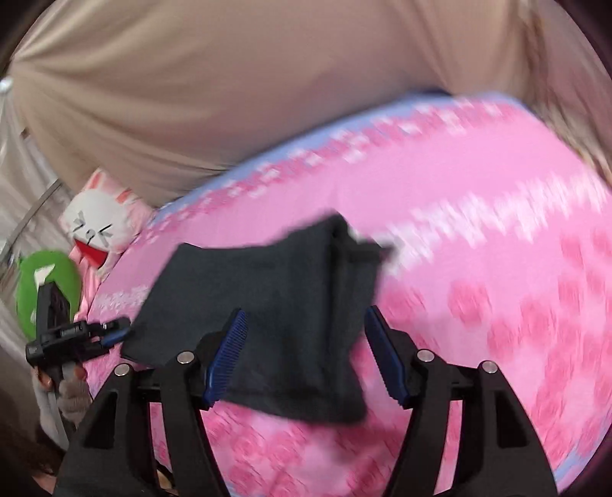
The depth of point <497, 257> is 14.8cm.
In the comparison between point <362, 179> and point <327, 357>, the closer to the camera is point <327, 357>.
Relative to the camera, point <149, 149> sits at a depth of 51.7cm.
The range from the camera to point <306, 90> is 38.4cm.
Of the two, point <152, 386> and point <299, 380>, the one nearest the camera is point <152, 386>.
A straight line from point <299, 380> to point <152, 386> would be 12.0cm long.
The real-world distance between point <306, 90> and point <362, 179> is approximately 24.0cm.
